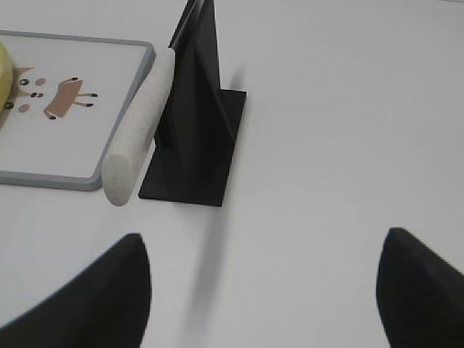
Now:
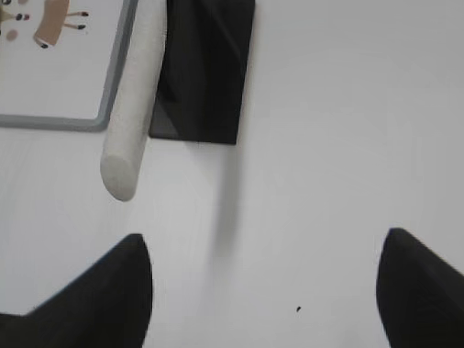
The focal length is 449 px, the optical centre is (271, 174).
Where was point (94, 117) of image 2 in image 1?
[90, 175]
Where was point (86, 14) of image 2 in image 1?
[96, 95]
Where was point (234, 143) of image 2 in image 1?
[220, 206]
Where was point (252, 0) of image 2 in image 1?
[244, 93]
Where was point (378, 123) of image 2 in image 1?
[355, 195]
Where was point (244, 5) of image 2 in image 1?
[236, 94]
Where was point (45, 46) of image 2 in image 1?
[53, 118]
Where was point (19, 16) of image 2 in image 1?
[34, 94]
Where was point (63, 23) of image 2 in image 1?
[73, 101]
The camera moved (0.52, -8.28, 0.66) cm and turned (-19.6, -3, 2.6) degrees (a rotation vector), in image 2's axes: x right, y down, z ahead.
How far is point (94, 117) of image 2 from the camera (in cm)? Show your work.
In image 1: (90, 175)
Lens distortion: small
Corrected for the turn = (90, 175) rotated by (19.6, 3, -2.6) degrees = (104, 25)
Disparity in y = 25 − 117 = -92 px
Pixels from centre = 25 − 174 = -149 px
Depth = (focal length × move down − pixels from centre × move ahead) ÷ disparity = (449 × (-8.28) − (-149) × 0.66) ÷ (-92) = (-3717.72 − (-98.34)) ÷ (-92) = -3619.38 ÷ (-92) = 39.3 cm
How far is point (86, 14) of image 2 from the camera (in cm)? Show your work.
In image 1: (96, 95)
Lens distortion: small
Corrected for the turn = (96, 95) rotated by (19.6, 3, -2.6) degrees = (95, -68)
Disparity in y = -68 − 14 = -82 px
Pixels from centre = -68 − 174 = -242 px
Depth = (focal length × move down − pixels from centre × move ahead) ÷ disparity = (449 × (-8.28) − (-242) × 0.66) ÷ (-82) = (-3717.72 − (-159.72)) ÷ (-82) = -3558 ÷ (-82) = 43.4 cm
